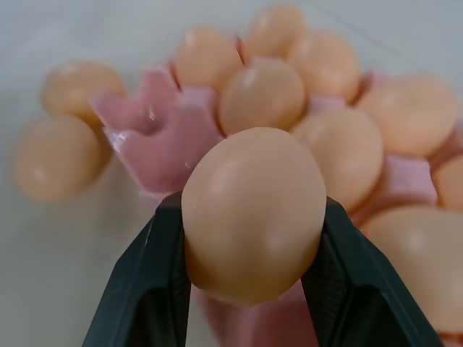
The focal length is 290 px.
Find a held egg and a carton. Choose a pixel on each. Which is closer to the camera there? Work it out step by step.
Held egg: pixel (253, 212), depth ≈ 6.3 cm
Carton: pixel (163, 138), depth ≈ 13.0 cm
Compare the depths: 6.3 < 13.0
Answer: held egg
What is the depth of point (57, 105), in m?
0.152
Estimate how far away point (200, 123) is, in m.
0.131
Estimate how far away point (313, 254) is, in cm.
6.9
